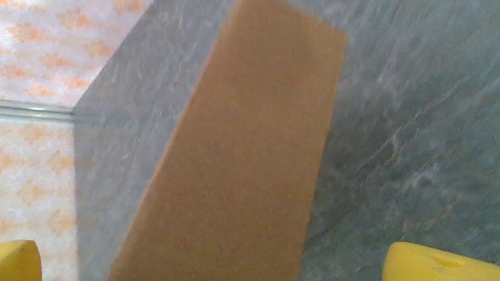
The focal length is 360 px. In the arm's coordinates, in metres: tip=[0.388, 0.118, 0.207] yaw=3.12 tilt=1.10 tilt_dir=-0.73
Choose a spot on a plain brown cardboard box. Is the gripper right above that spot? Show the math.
Plain brown cardboard box: at (204, 271)
Where the gripper would land: (499, 217)
Gap right in the image: about -0.013 m
Gap up in the image: about -0.006 m
Image right, in the arm's axes = (cos(yaw), sin(yaw)) = (cos(3.12), sin(3.12)) = (-1.000, 0.022)
Image up, in the arm's axes = (-sin(yaw), cos(yaw)) = (-0.022, -1.000)
Move = gap right * image right + gap up * image up = -0.013 * (-1.000, 0.022) + (-0.006) * (-0.022, -1.000) = (0.013, 0.006) m
Goal = tip + move = (0.388, 0.118) + (0.013, 0.006) = (0.401, 0.124) m
Distance to move = sqrt(0.013^2 + 0.006^2) = 0.014 m
Lined up (within 0.02 m)? 0.014 < 0.02, so yes
